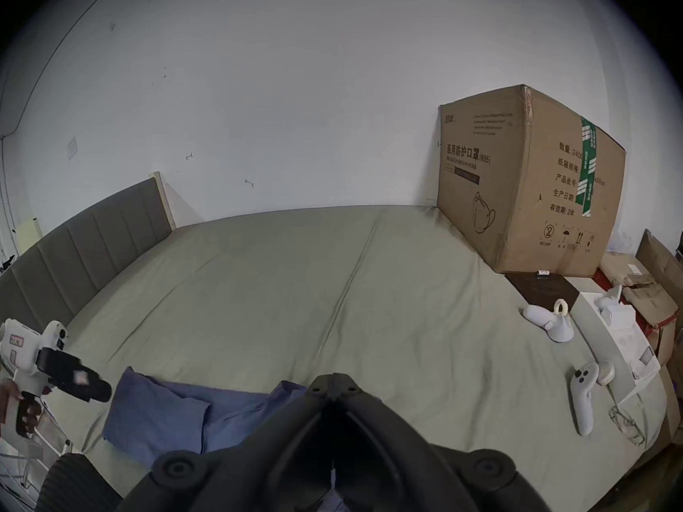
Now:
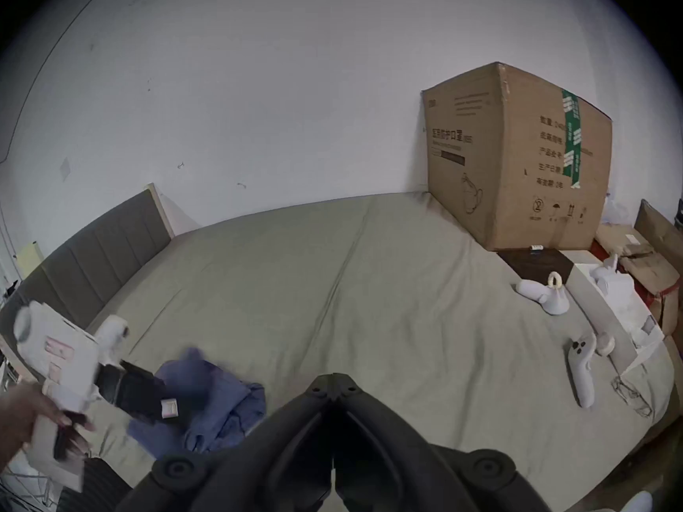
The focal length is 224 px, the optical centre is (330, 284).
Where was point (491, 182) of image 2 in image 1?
[505, 204]
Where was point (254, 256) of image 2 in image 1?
[258, 257]
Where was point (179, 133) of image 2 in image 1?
[192, 123]
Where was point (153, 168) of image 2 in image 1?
[161, 155]
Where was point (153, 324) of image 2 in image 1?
[148, 317]
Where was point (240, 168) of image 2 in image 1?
[250, 165]
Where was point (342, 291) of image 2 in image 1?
[349, 302]
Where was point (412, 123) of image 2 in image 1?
[427, 137]
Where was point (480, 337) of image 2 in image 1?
[487, 359]
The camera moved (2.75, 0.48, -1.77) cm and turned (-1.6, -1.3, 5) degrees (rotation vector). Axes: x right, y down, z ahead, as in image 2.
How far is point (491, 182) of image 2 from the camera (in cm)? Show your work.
In image 1: (505, 204)
Lens distortion: too large to triangulate
Depth by eye ≈ 44.0 cm
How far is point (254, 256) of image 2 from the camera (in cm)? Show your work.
In image 1: (258, 257)
Lens distortion: small
Corrected for the turn = (258, 257) rotated by (1.6, 1.3, -5) degrees = (261, 257)
Shift in x = 261 - 254 = 7 px, too small to triangulate
Depth by eye ≈ 67.9 cm
